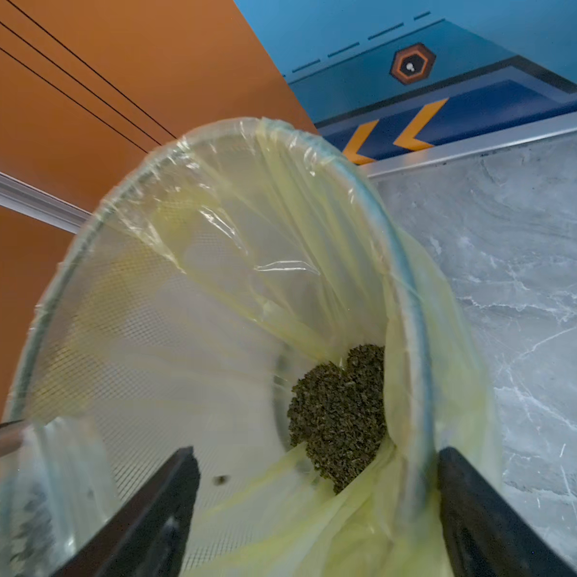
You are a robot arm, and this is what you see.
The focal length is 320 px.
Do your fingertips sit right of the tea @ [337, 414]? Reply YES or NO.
NO
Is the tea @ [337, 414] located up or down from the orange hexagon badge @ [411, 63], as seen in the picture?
down
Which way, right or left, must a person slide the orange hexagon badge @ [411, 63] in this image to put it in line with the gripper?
left
